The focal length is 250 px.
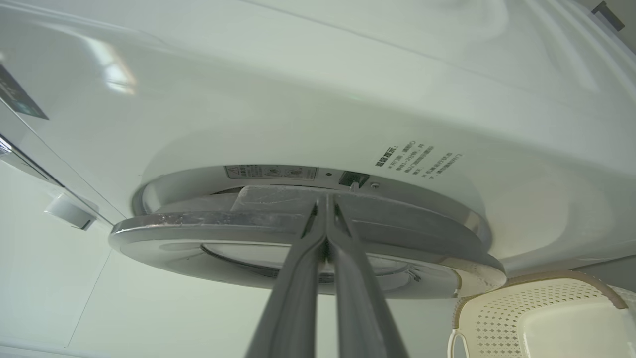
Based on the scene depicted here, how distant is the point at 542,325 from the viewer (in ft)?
1.297

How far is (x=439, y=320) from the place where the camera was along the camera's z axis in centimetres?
66.6

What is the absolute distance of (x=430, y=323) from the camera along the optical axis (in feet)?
2.229

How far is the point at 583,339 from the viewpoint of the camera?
1.143 feet
